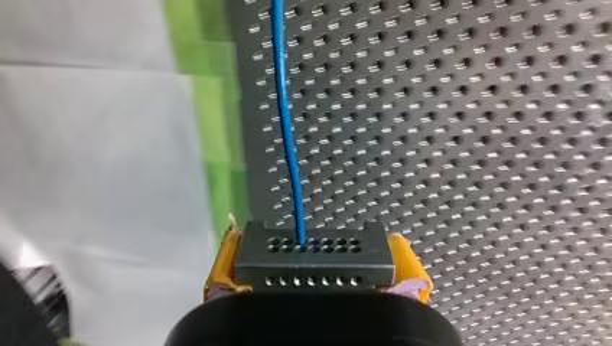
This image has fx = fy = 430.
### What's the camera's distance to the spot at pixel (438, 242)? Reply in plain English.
Roughly 39.3cm.

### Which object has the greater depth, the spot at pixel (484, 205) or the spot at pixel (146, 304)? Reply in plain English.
The spot at pixel (146, 304) is farther.

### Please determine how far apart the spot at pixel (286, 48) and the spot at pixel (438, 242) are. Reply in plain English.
My estimate is 21.5cm.

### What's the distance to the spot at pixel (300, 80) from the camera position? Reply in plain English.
The camera is 33.7cm from the spot at pixel (300, 80).

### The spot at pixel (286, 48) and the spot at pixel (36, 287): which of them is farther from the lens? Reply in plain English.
the spot at pixel (36, 287)

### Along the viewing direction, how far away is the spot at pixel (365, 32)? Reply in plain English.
30.7cm, roughly.

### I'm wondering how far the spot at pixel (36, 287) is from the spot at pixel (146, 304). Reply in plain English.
Just about 17.8cm.

